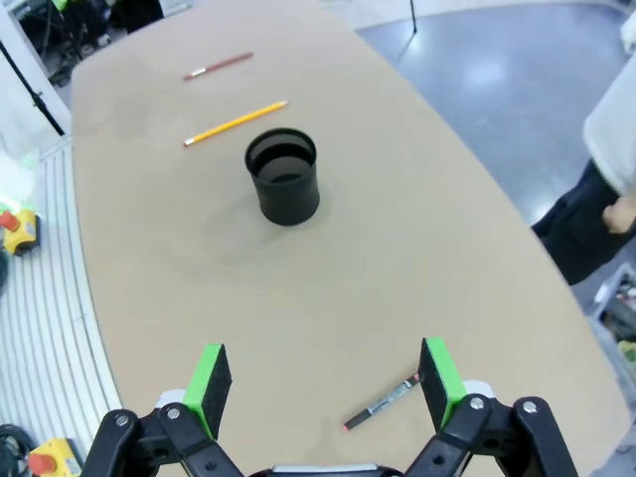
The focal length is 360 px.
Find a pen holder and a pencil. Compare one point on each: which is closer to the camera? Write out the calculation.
Pen holder: pixel (281, 156), depth ≈ 45.4 cm
Pencil: pixel (274, 106), depth ≈ 55.4 cm
Depths: 45.4 < 55.4
Closer to the camera: pen holder
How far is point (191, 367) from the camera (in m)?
0.406
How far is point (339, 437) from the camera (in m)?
0.371
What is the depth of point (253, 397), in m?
0.392
